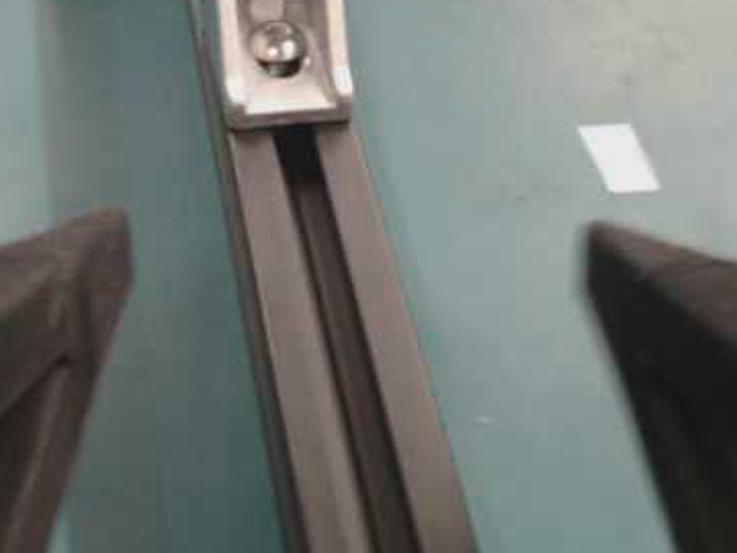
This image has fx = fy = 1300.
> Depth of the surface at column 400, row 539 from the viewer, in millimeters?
It's 152 mm away.
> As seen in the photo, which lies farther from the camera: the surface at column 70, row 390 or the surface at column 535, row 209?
I'd go with the surface at column 535, row 209.
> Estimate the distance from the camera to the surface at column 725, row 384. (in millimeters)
Estimated at 109 mm.
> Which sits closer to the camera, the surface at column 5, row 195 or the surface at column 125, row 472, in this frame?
The surface at column 125, row 472 is in front.
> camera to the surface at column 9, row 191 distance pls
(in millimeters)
Roughly 225 mm from the viewpoint.
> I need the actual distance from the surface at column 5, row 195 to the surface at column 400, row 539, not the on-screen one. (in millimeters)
Close to 108 mm.
